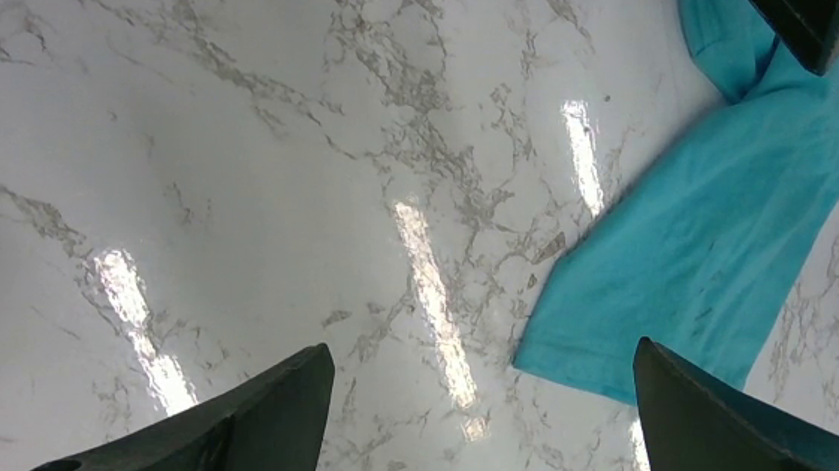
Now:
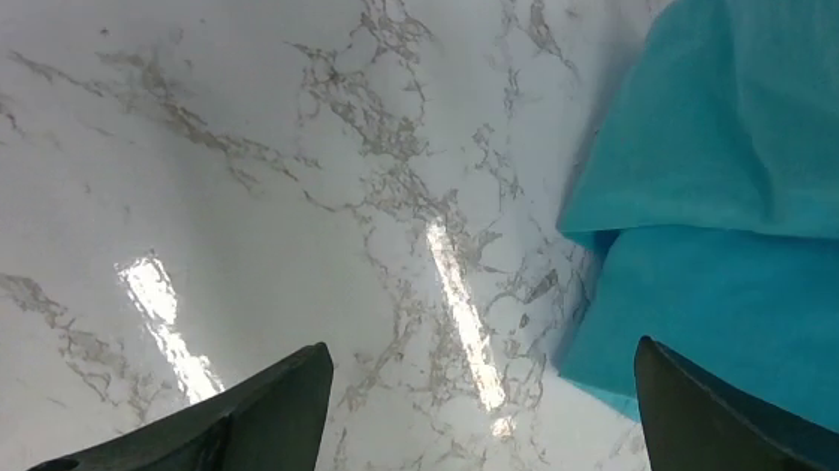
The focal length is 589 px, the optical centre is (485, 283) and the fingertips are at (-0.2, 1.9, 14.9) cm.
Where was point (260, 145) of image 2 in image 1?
[286, 87]
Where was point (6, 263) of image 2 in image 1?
[27, 188]
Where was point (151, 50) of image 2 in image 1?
out of view
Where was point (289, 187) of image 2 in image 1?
[312, 131]
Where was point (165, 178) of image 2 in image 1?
[190, 112]
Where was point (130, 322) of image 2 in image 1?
[148, 255]
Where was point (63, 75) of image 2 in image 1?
out of view
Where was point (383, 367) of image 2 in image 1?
[395, 318]
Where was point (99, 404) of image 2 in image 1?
[113, 338]
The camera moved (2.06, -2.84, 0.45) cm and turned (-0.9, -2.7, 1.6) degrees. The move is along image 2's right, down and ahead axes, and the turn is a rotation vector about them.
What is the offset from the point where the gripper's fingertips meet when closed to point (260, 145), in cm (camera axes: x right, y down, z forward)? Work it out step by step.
Match in image 1: (286, 87)
Lens distortion: small
Corrected for the turn = (286, 87) rotated by (0.9, 2.7, -1.6) degrees = (310, 85)
Parallax in y = 85 - 145 = -60 px
Pixels from centre = 85 - 283 = -198 px
Depth = (focal length * move down - pixels from centre * move ahead) / parallax = (589 * (-2.84) - (-198) * 0.45) / (-60) = (-1672.76 - (-89.1)) / (-60) = -1583.66 / (-60) = 26.4 cm
Right of the camera = (x - centre x) * depth / focal length = (260 - 485) * 26.4 / 589 = -10.1 cm
Down from the camera = (y - centre y) * depth / focal length = (145 - 283) * 26.4 / 589 = -6.2 cm
Offset = (right, down, depth) - fingertips = (-10.1, -6.2, 26.4) - (-0.2, 1.9, 14.9) = (-9.9, -8.1, 11.5) cm
Would the fingertips close on that exact spot? no
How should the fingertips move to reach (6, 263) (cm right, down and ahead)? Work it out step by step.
Match in image 1: (27, 188)
Lens distortion: small
Corrected for the turn = (27, 188) rotated by (0.9, 2.7, -1.6) degrees = (66, 194)
Parallax in y = 194 - 263 = -69 px
Pixels from centre = 194 - 283 = -89 px
Depth = (focal length * move down - pixels from centre * move ahead) / parallax = (589 * (-2.84) - (-89) * 0.45) / (-69) = (-1672.76 - (-40.05)) / (-69) = -1632.71 / (-69) = 23.7 cm
Right of the camera: about -19.6 cm
Down from the camera: about -0.8 cm
Offset = (right, down, depth) - fingertips = (-19.6, -0.8, 23.7) - (-0.2, 1.9, 14.9) = (-19.4, -2.7, 8.8) cm
Would the fingertips close on that exact spot? no
